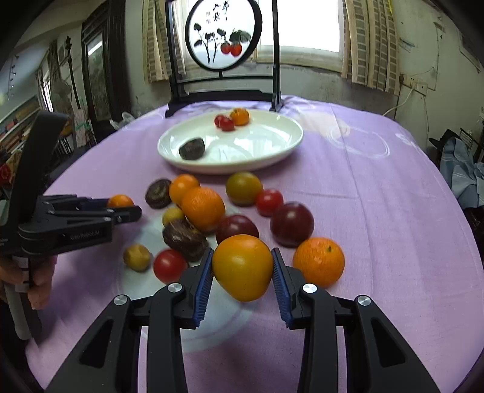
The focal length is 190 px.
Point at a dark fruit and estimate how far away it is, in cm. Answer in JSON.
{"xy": [291, 221], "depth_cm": 15.4}
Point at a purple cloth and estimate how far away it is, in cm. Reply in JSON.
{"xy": [375, 195], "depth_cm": 21.2}
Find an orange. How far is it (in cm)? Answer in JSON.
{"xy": [318, 257], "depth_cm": 12.6}
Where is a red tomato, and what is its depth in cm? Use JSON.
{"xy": [170, 264], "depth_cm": 13.8}
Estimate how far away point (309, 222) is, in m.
0.157
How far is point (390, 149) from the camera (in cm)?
29.9
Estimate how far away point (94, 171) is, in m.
0.306
